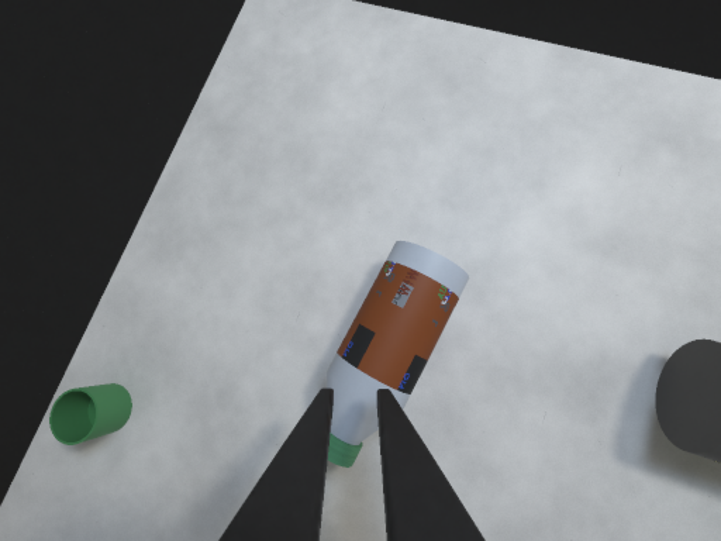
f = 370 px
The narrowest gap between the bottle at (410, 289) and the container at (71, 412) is 15 centimeters.
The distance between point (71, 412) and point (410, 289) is 26 centimeters.
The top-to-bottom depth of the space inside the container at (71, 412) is 3 centimeters.
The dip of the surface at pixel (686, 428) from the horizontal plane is 90°.
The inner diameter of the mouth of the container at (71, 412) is 3 centimeters.
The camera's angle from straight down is 13°.
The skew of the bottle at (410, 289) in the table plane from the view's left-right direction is 61°.
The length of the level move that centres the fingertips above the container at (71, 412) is 20 centimeters.
